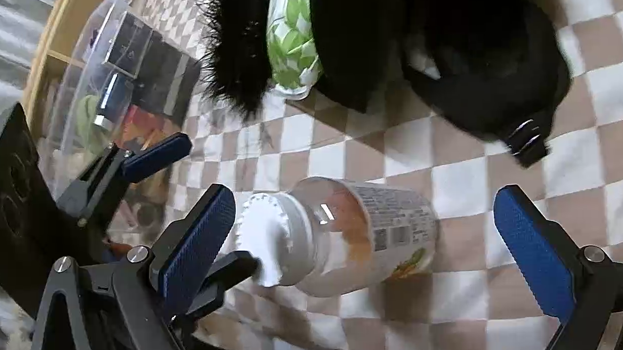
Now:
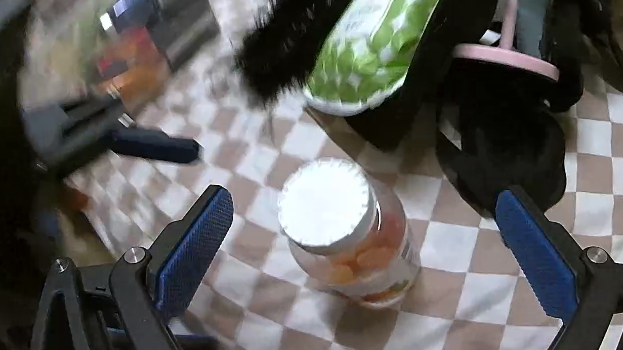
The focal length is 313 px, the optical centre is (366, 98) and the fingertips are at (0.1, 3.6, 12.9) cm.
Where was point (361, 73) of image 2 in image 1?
[292, 54]
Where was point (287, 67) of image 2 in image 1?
[259, 71]
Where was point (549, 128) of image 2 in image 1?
[526, 13]
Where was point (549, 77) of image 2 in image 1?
out of view
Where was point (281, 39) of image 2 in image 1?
[239, 49]
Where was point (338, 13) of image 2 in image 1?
[268, 0]
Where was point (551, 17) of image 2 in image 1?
out of view
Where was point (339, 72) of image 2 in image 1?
[281, 60]
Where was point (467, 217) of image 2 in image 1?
[470, 148]
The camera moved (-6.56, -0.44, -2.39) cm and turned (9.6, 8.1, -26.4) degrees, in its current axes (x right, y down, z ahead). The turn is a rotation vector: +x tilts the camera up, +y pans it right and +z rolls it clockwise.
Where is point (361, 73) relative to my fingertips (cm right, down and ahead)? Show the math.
Match in image 1: (292, 54)
Lens distortion: small
Without the rotation = (292, 54) rotated by (-9.6, -8.1, 26.4) degrees = (263, 65)
Parallax in x = 263 - 361 = -98 px
Pixels from centre = 263 - 366 = -103 px
Depth = (focal length × move right - pixels from centre × move ahead) / parallax = (313 × (-6.56) - (-103) × (-2.39)) / (-98) = (-2053.28 - 246.17) / (-98) = -2299.45 / (-98) = 23.5 cm
Right of the camera = (x - centre x) × depth / focal length = (361 - 366) × 23.5 / 313 = -0.4 cm
Down from the camera = (y - centre y) × depth / focal length = (73 - 98) × 23.5 / 313 = -1.9 cm
From the fingertips = (right, down, depth) - fingertips = (-0.4, -1.9, 23.5) - (0.1, 3.6, 12.9) = (-0.5, -5.5, 10.6) cm
If I closed now, would that point be between the fingertips? no
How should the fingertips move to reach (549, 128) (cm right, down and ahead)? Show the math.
Match in image 1: (526, 13)
Lens distortion: too large to triangulate
Depth by eye ≈ 23.0 cm
Right of the camera ≈ 15.4 cm
Down from the camera ≈ 2.6 cm
From the fingertips = (right, down, depth) - fingertips = (15.4, 2.6, 23.0) - (0.1, 3.6, 12.9) = (15.3, -1.0, 10.1) cm
If I closed now, would that point be between the fingertips? no
